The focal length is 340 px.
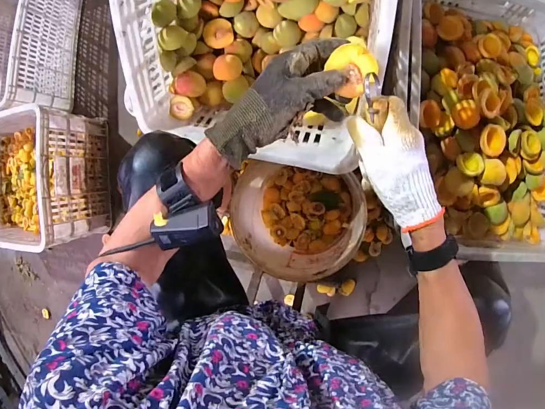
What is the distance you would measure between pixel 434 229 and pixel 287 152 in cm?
25.0

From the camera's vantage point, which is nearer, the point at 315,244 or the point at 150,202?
the point at 150,202

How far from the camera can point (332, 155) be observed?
510 millimetres

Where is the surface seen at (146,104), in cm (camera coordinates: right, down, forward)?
(-20.9, -16.4, 51.5)

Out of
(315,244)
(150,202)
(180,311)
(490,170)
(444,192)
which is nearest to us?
(150,202)

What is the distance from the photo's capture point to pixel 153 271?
1.235ft

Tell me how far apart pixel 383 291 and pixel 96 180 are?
0.888 m

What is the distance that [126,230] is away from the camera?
1.144 ft

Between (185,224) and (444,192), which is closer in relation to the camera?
(185,224)

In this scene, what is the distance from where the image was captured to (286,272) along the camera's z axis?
655mm

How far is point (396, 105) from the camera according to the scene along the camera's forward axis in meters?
0.315

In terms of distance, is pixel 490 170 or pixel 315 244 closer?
pixel 490 170

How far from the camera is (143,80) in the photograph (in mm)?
489

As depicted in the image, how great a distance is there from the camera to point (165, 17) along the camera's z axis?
0.463 meters

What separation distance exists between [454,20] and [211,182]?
57.4 centimetres

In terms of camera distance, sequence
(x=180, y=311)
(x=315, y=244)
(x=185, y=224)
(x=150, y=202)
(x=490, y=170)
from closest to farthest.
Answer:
(x=185, y=224)
(x=150, y=202)
(x=180, y=311)
(x=490, y=170)
(x=315, y=244)

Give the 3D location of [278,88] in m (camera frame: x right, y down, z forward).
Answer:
(0.006, -0.114, 0.319)

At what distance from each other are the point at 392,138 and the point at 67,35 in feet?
3.799

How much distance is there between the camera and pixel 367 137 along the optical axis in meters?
0.327

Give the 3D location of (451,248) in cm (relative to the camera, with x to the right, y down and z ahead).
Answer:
(18.9, 4.9, 32.0)

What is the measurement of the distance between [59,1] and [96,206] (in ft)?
2.373

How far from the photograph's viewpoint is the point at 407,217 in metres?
0.322

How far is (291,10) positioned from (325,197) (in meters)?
0.451
